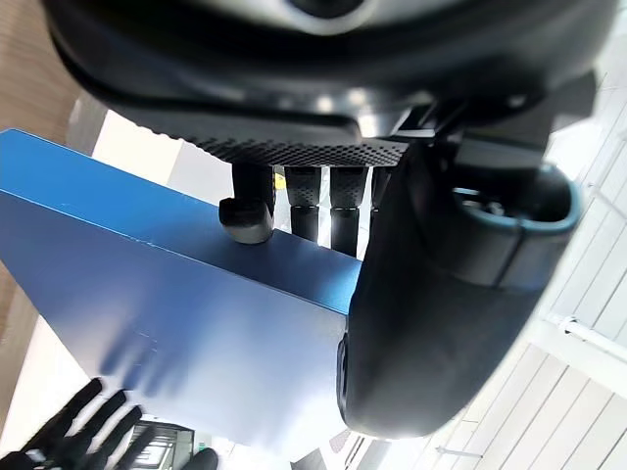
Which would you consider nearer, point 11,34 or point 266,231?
point 266,231

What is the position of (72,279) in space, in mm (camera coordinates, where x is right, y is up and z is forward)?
(-125, -15, 144)

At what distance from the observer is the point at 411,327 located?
0.208 ft

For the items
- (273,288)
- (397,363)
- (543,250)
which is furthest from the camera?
(273,288)

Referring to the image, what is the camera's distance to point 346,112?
5.4 centimetres

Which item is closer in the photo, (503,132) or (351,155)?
(503,132)

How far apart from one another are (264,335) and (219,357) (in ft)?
0.165

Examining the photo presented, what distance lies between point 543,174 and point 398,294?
3.5 cm

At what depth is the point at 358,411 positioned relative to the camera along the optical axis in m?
0.086

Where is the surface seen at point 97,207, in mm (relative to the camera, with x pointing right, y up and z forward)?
(-96, 18, 122)

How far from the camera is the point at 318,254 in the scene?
0.448 ft

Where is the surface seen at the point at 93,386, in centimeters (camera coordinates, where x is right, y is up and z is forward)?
(-21.1, -12.5, 26.4)

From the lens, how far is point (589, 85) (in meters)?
0.046

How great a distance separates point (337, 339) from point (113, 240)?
0.347ft

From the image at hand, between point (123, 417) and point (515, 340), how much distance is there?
0.360 m

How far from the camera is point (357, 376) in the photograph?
81mm

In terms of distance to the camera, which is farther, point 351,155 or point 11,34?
point 11,34

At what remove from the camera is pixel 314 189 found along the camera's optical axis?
0.411 ft

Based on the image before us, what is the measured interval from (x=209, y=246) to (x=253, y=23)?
95 millimetres

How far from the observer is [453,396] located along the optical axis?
72mm

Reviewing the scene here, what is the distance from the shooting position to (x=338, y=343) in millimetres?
130

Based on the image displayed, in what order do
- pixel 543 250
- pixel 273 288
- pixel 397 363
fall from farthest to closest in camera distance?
pixel 273 288 > pixel 397 363 > pixel 543 250
